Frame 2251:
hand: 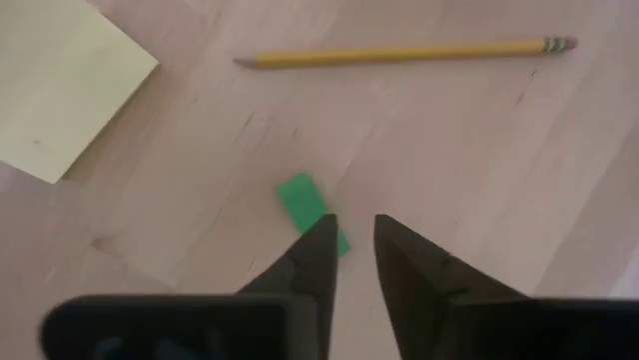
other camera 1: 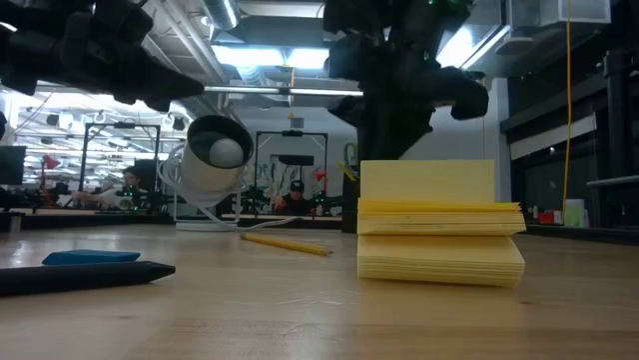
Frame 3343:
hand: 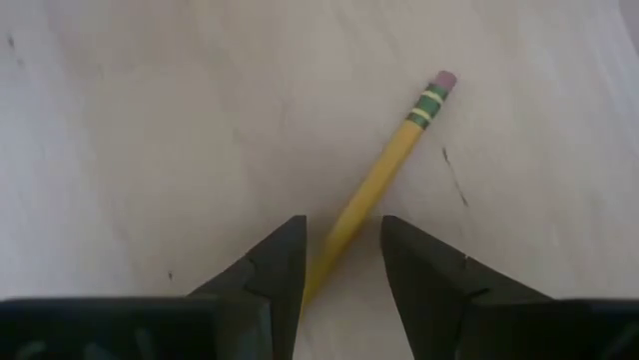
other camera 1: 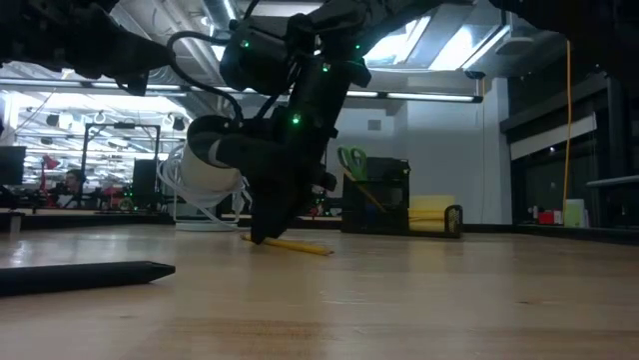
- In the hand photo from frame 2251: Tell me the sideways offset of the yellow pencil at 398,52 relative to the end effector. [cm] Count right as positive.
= 3.1
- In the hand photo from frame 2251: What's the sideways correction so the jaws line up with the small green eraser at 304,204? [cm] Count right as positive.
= -1.8
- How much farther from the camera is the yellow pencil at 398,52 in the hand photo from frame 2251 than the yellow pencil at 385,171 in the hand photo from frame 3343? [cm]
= 7.6
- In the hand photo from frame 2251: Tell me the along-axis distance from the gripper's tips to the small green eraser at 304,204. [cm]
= 6.0
